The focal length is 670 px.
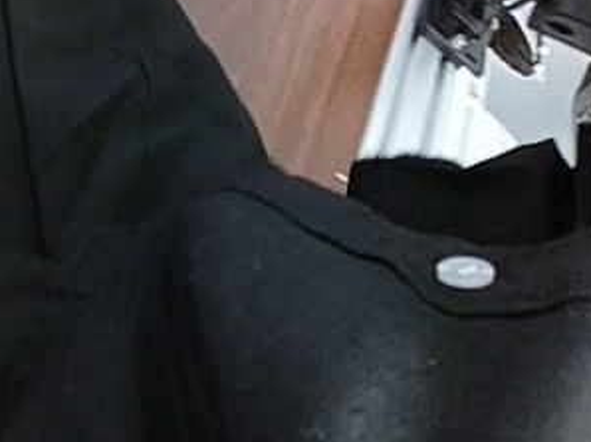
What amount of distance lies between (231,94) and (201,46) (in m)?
0.029

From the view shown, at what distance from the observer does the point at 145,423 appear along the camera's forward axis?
0.547ft

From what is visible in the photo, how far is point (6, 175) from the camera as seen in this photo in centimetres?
24.6

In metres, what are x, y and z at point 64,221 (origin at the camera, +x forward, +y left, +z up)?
(0.250, 0.090, 0.000)

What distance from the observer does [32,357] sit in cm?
20.1

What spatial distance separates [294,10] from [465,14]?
17.3 centimetres

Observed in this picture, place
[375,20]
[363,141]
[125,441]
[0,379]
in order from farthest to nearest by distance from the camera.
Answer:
[375,20]
[363,141]
[0,379]
[125,441]

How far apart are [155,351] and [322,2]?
0.990 feet

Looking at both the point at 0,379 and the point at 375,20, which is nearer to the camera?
the point at 0,379

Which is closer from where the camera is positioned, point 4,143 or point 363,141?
point 4,143

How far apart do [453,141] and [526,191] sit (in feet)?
0.876

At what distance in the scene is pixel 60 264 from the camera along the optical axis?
9.52 inches

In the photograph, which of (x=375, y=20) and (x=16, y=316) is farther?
(x=375, y=20)

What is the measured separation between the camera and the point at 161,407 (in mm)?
167

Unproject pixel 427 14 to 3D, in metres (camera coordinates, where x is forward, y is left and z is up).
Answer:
(0.475, -0.096, 0.154)

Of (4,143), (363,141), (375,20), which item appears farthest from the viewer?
(375,20)

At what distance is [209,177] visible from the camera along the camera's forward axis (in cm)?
29.4

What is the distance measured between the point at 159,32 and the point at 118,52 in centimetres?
2.7

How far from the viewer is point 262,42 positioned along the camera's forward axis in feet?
1.210

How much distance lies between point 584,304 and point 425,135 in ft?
1.100

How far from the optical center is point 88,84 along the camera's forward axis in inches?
10.89

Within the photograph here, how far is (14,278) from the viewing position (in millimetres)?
227

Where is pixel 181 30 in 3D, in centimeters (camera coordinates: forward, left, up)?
(31.6, 5.7, 9.3)
